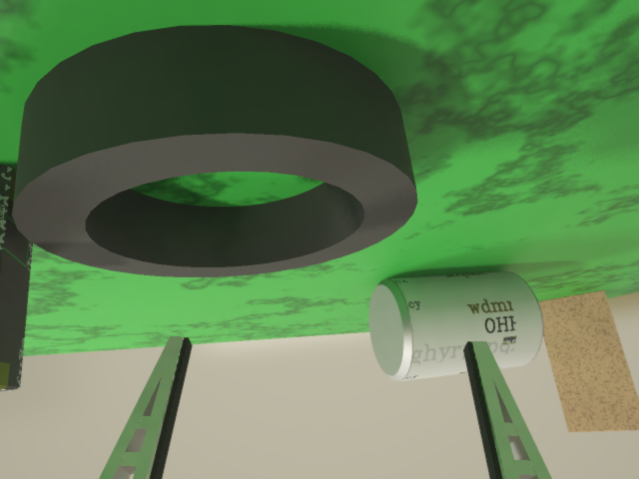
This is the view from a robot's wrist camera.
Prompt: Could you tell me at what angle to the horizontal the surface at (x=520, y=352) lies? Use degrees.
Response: 41°

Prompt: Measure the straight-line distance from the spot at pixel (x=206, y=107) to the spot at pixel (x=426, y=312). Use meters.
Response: 0.248 m

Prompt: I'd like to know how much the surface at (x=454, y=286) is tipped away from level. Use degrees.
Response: 52°

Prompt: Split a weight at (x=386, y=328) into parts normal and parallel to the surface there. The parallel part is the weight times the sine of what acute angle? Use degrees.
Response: 90°

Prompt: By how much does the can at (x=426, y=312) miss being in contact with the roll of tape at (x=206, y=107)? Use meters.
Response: 0.141 m

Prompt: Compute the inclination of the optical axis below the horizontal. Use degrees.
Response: 18°

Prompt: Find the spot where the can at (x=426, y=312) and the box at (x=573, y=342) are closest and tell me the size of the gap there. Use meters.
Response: 0.252 m

